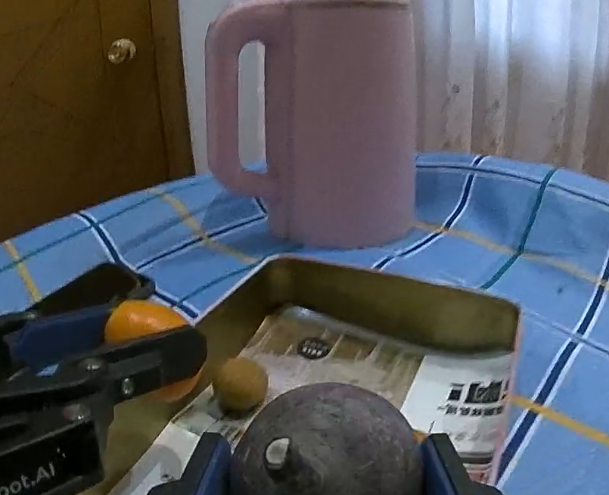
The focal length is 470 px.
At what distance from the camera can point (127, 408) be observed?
18.7 centimetres

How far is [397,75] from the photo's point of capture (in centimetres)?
34.9

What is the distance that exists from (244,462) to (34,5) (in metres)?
1.064

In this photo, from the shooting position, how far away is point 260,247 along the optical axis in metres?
0.394

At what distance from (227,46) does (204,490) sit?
12.28 inches

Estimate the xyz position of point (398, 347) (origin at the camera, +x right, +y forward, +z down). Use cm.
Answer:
(5.4, 26.1, 5.7)

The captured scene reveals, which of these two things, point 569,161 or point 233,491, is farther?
point 569,161

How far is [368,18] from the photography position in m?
0.321

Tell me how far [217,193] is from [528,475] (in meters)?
0.373

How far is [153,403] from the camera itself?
203 millimetres

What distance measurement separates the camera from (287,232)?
1.331 ft

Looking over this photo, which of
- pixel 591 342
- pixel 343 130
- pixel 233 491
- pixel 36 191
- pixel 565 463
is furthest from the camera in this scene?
pixel 36 191

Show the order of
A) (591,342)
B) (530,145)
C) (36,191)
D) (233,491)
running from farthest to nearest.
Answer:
(530,145) > (36,191) > (591,342) > (233,491)

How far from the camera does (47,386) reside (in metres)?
0.101

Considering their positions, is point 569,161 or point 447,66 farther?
point 569,161

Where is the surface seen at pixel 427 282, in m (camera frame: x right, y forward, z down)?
(0.066, 0.244, 0.018)

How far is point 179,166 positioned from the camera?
1.059m

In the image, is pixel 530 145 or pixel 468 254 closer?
pixel 468 254

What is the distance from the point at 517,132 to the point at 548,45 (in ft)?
0.853

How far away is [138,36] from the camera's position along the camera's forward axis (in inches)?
35.81

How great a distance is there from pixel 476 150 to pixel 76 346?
109.4cm

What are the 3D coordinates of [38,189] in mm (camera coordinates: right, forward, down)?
(-601, 930, -153)

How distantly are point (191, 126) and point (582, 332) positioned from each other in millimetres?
943
